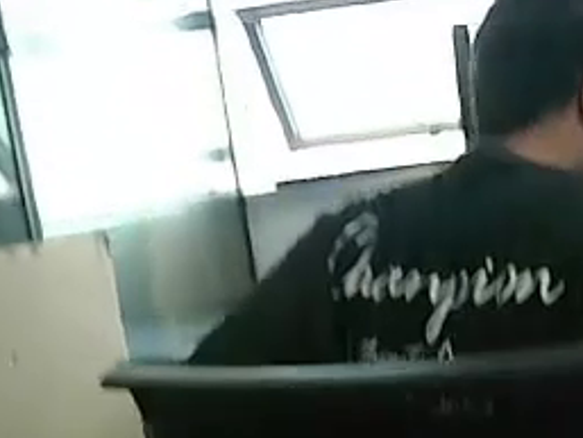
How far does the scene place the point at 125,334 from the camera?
1.687 m

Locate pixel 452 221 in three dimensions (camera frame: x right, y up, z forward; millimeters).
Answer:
(146, -1, 934)

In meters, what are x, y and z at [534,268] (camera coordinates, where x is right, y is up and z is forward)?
(0.211, -0.042, 0.879)

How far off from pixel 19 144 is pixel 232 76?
0.942 m

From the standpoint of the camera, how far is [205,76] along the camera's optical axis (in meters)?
2.217

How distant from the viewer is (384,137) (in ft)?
8.126

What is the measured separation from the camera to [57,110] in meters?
1.614

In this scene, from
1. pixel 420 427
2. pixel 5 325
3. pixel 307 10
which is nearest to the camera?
pixel 420 427

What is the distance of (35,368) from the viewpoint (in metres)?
1.405

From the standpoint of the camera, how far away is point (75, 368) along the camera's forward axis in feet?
4.897

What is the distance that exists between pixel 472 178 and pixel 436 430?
12.78 inches

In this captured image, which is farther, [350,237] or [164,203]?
[164,203]

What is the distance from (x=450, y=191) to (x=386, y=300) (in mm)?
125

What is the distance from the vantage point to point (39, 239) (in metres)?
1.490

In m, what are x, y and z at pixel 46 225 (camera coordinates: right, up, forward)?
(-0.339, -0.013, 1.535)

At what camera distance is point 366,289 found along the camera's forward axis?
93.8 centimetres

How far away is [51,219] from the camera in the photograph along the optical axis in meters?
1.544

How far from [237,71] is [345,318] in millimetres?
1531

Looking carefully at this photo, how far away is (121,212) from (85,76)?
0.218m

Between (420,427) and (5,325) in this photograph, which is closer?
(420,427)

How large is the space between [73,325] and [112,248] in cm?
19.9

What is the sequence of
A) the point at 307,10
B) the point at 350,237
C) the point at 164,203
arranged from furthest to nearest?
the point at 307,10, the point at 164,203, the point at 350,237

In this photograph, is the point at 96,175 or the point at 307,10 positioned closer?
the point at 96,175
